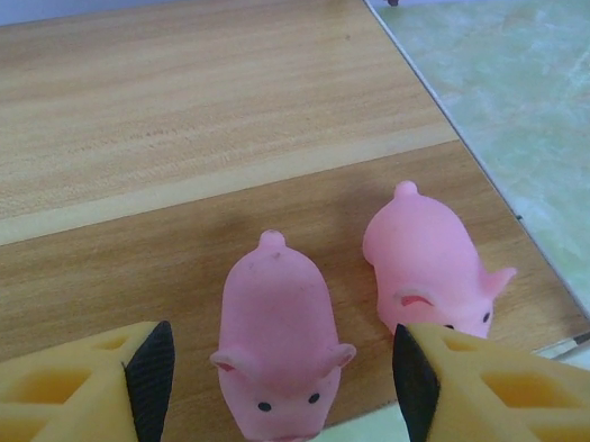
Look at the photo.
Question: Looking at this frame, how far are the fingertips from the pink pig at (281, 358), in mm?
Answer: 10mm

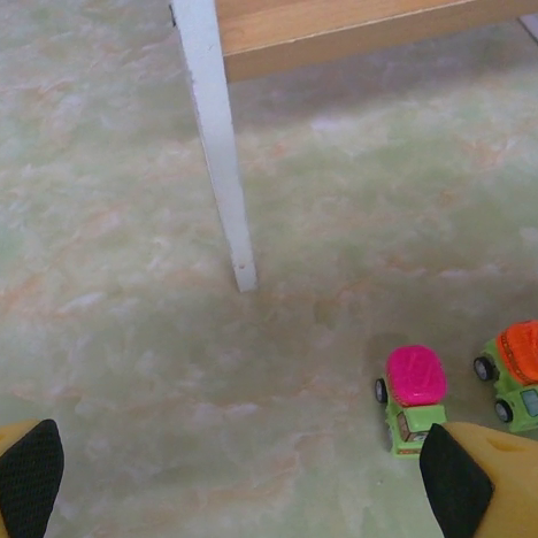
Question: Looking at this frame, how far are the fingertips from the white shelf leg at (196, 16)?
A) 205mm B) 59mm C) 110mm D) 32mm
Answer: C

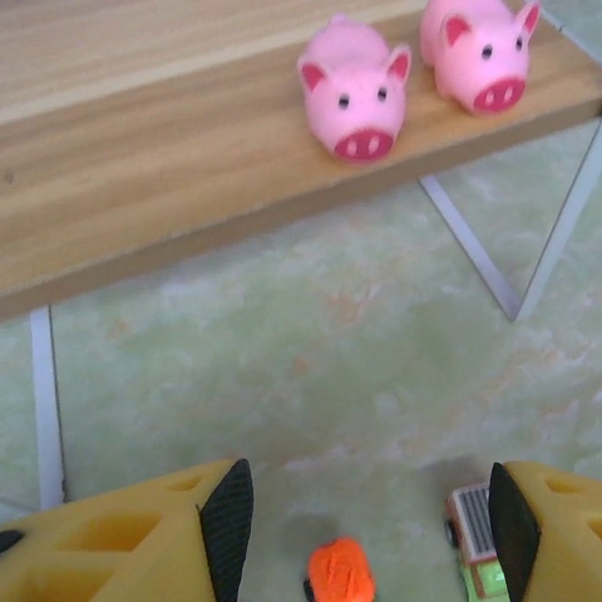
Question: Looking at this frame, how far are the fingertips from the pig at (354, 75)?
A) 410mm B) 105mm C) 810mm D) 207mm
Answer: B

